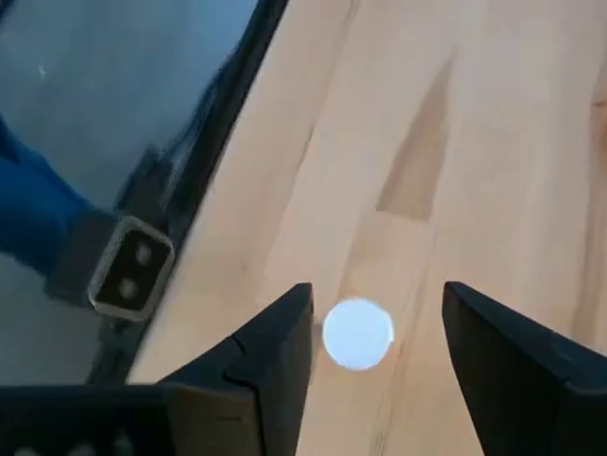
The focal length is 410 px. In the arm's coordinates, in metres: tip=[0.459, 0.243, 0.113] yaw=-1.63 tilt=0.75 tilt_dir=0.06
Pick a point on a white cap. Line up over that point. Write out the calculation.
White cap: pixel (357, 332)
Where the gripper would land: (390, 344)
Error right in the image ≈ -0.016 m
Error up in the image ≈ 0.006 m
Image right, in the arm's axes = (cos(yaw), sin(yaw)) = (cos(-1.63), sin(-1.63)) = (-0.059, -0.998)
Image up, in the arm's axes = (-sin(yaw), cos(yaw)) = (0.998, -0.059)
Move = error right · image right + error up · image up = -0.016 · (-0.059, -0.998) + 0.006 · (0.998, -0.059) = (0.007, 0.016) m
Goal = tip + move = (0.459, 0.243) + (0.007, 0.016) = (0.466, 0.259) m
Distance to move = √(0.007² + 0.016²) = 0.017 m
Already lined up (within 0.02 m)? 0.017 < 0.02, so yes
